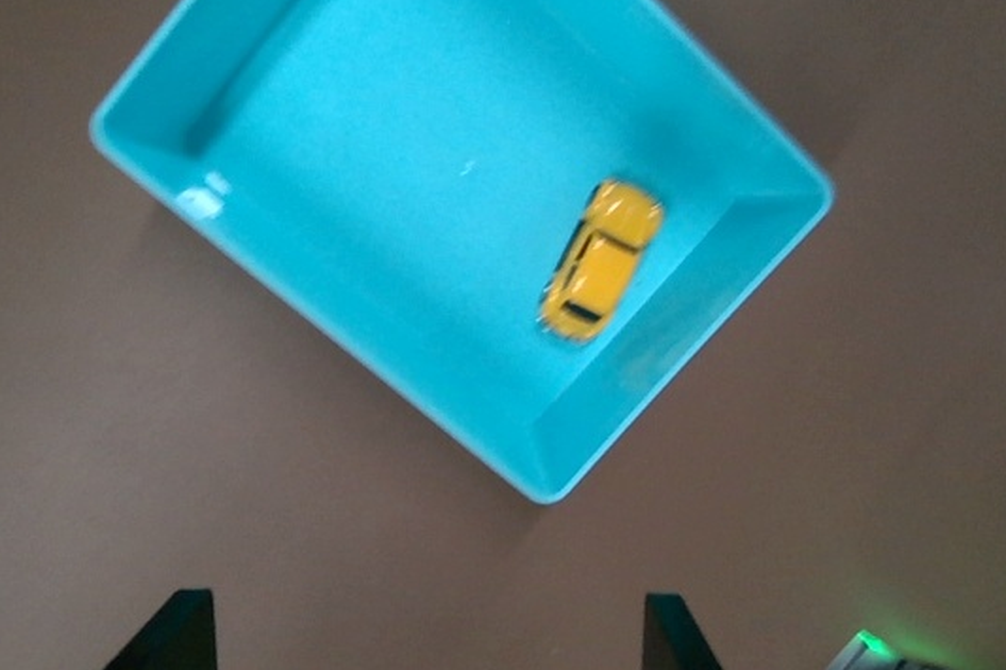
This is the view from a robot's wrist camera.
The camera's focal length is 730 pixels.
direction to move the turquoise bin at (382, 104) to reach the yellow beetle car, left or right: right
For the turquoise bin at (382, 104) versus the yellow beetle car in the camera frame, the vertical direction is up.
